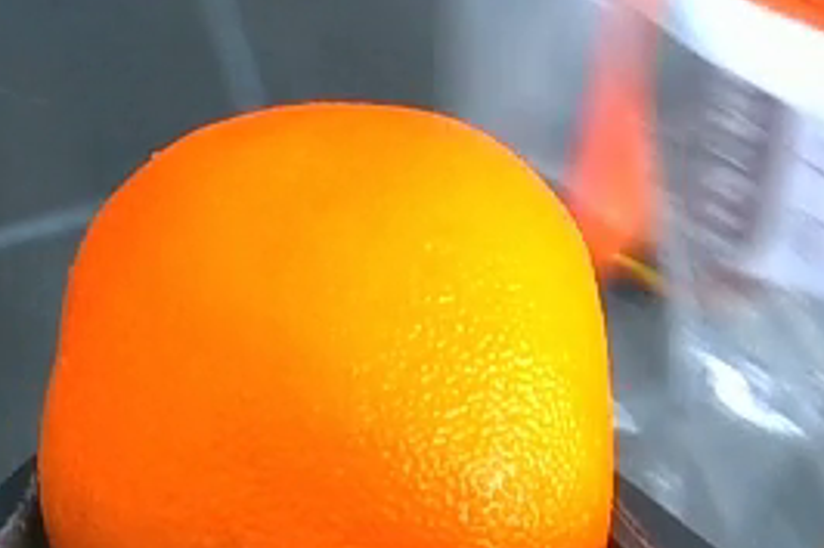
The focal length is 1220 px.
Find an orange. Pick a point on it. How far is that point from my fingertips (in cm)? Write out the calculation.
Where the fingertips would meet: at (335, 496), depth: about 14.9 cm
Orange: at (329, 416), depth: about 10.4 cm
Ahead = object depth - fingertip depth = 10.4 - 14.9 = -4.5 cm
Right of the fingertips: about 0.1 cm
Down from the fingertips: about -1.2 cm
Straight-line distance = sqrt(ahead^2 + right^2 + down^2) = sqrt((-4.5)^2 + 0.1^2 + (-1.2)^2) = 4.7 cm
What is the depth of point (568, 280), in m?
0.119
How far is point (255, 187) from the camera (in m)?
0.114
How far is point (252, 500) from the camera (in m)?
0.104
